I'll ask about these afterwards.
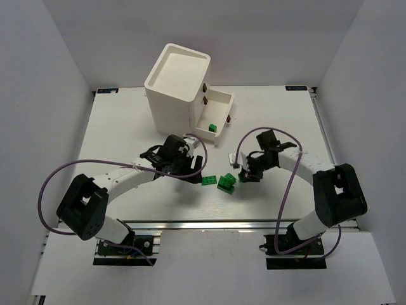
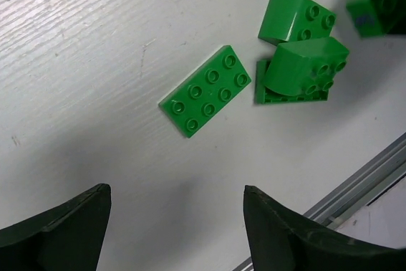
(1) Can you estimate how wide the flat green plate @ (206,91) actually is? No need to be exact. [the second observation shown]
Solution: approx. 3 cm
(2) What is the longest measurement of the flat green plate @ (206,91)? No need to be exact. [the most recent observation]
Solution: approx. 6 cm
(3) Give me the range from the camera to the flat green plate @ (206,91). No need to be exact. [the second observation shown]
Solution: approx. 19 cm
